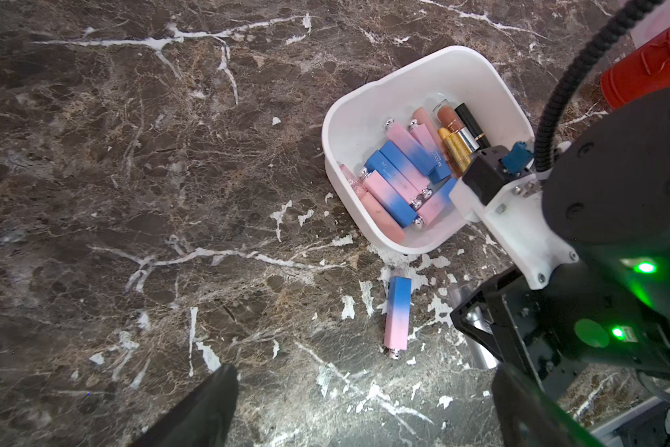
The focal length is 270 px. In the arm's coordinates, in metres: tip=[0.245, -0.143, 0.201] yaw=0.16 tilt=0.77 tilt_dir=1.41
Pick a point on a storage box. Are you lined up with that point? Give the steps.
Storage box: pixel (455, 75)
Where the gripper would land if lowered vertically: (310, 326)
Offset right in the image ≈ 0.170 m
Offset up in the image ≈ 0.294 m
Image right, in the arm's axes = (cos(yaw), sin(yaw)) = (cos(0.16), sin(0.16)) = (0.987, 0.159)
Image up, in the arm's axes = (-sin(yaw), cos(yaw)) = (-0.159, 0.987)
Move = offset right × image right + offset up × image up = 0.170 × (0.987, 0.159) + 0.294 × (-0.159, 0.987) = (0.121, 0.317) m
Target = tip + move = (0.245, -0.143) + (0.121, 0.317) = (0.366, 0.174) m
Length of the move = √(0.121² + 0.317²) = 0.339 m
Lined up (within 0.02 m)? 0.339 ≥ 0.02, so no
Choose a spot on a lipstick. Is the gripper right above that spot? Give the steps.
Lipstick: pixel (410, 147)
Where the gripper would land if lowered vertically: (310, 326)
Offset right in the image ≈ 0.107 m
Offset up in the image ≈ 0.191 m
Image right, in the arm's axes = (cos(yaw), sin(yaw)) = (cos(0.16), sin(0.16)) = (0.987, 0.159)
Image up, in the arm's axes = (-sin(yaw), cos(yaw)) = (-0.159, 0.987)
Move = offset right × image right + offset up × image up = 0.107 × (0.987, 0.159) + 0.191 × (-0.159, 0.987) = (0.075, 0.206) m
Target = tip + move = (0.245, -0.143) + (0.075, 0.206) = (0.320, 0.063) m
Length of the move = √(0.075² + 0.206²) = 0.219 m
Lined up (within 0.02 m)? 0.219 ≥ 0.02, so no
